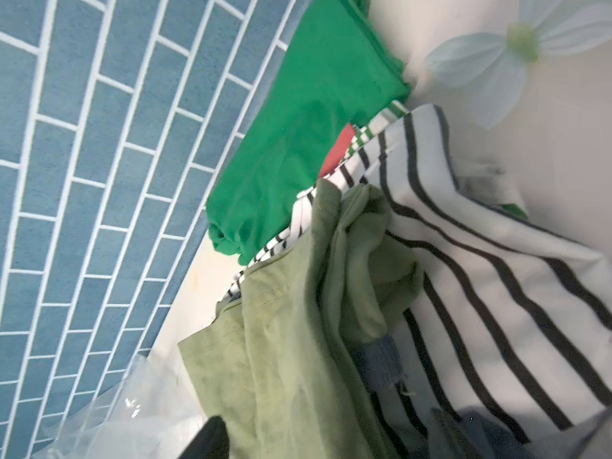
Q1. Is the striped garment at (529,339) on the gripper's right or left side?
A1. Right.

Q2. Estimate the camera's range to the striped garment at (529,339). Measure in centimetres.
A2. Approx. 13.7cm.

